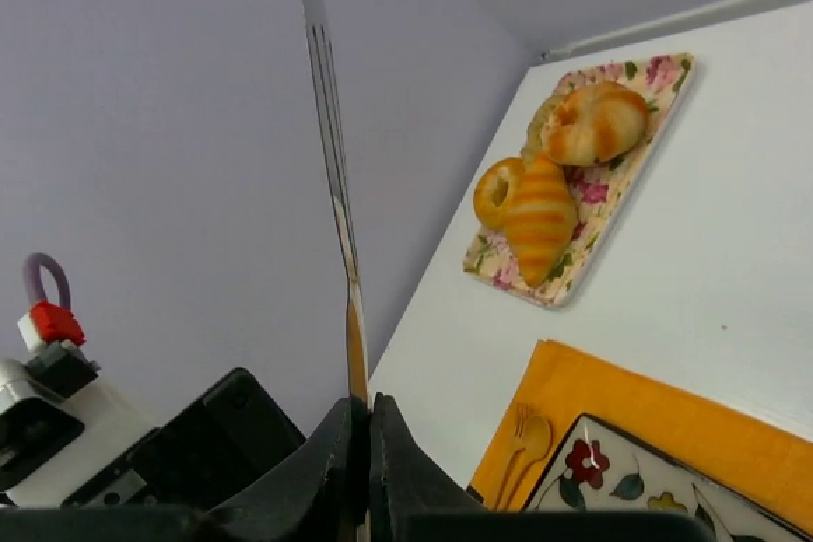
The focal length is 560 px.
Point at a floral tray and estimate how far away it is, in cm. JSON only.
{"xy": [659, 79], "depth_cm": 58.0}
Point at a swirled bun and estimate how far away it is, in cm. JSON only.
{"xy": [494, 189], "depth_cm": 70.6}
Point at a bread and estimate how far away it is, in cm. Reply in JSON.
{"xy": [598, 123], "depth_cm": 56.2}
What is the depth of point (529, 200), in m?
0.601
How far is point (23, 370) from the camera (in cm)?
20.6
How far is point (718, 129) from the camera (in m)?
0.508
